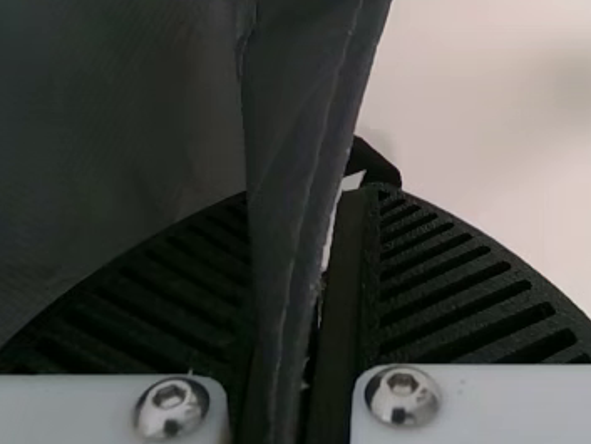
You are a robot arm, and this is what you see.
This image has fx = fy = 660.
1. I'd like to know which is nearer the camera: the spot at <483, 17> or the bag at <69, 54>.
Measured from the camera, the closer of the spot at <483, 17> and the bag at <69, 54> is the bag at <69, 54>.
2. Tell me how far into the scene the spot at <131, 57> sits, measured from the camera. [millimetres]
The depth of the spot at <131, 57> is 262 millimetres.
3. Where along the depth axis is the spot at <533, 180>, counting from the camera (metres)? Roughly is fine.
The spot at <533, 180> is at a depth of 0.43 metres.
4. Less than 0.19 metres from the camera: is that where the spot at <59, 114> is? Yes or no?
No.
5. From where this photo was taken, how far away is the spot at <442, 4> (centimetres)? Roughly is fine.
The camera is separated from the spot at <442, 4> by 40 centimetres.
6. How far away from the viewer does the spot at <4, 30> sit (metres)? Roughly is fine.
The camera sees the spot at <4, 30> at a depth of 0.25 metres.
